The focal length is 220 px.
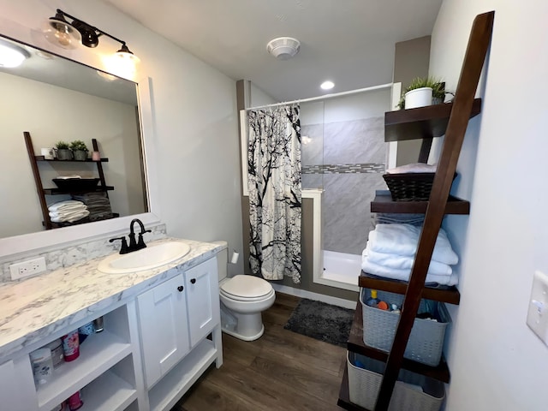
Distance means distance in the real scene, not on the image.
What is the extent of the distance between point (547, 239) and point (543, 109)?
10.4 inches

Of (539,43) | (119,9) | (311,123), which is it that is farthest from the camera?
(311,123)

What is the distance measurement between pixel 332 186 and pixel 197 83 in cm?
204

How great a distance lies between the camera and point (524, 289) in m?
0.48

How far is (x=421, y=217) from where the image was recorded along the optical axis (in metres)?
1.09

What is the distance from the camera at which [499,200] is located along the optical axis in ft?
1.96

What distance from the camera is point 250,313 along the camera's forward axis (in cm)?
182

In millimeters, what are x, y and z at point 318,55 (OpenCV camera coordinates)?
(388, -1297, 1919)

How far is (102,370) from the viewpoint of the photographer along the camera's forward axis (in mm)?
967

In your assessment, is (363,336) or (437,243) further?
(363,336)

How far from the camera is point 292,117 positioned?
2.16 m

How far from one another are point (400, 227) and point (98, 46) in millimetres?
1979

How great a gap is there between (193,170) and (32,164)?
3.32 feet

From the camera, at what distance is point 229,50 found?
1.84 m

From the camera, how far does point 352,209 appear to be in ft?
9.95

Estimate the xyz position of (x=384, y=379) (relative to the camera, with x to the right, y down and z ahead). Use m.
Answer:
(0.43, 0.68, 0.86)

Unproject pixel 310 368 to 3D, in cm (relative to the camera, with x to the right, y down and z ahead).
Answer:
(26, 117, 160)

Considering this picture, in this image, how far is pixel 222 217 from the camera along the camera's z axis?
2352 mm

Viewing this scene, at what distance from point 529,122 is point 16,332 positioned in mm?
1536

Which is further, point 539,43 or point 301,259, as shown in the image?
point 301,259

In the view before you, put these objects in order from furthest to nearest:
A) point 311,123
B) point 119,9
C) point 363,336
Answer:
point 311,123, point 119,9, point 363,336

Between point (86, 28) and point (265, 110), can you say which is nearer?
point (86, 28)

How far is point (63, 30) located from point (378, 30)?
193 centimetres
